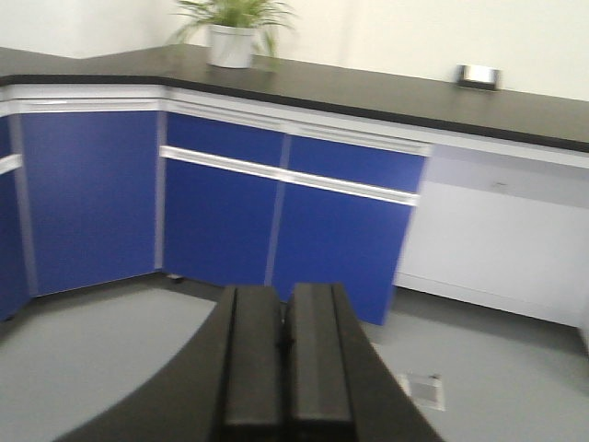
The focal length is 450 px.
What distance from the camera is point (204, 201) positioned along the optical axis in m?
1.465

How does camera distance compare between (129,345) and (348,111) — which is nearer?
(348,111)

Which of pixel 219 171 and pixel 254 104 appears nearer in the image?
pixel 254 104

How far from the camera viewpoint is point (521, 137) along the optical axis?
1124mm

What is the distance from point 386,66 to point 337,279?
911 millimetres

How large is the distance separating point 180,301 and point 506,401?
1080 millimetres

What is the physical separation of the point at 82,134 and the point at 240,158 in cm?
45.0

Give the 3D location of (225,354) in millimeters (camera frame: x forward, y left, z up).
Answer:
(89, 11, -30)

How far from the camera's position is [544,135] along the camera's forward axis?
110.7 cm

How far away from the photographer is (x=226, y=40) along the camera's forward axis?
1503mm

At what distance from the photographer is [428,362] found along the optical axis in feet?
4.798

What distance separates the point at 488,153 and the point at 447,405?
801 mm

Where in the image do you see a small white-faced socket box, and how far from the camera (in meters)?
[478, 75], 1.702 meters

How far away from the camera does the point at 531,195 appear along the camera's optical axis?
1537mm

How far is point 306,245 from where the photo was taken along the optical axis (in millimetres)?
1424

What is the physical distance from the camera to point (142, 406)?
2.77 inches

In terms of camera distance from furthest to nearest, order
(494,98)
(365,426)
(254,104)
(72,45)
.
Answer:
(494,98) > (72,45) > (254,104) > (365,426)

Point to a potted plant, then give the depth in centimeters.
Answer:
(235, 31), 149.0 centimeters

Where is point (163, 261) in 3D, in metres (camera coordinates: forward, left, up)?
(1.600, 0.424, -0.215)
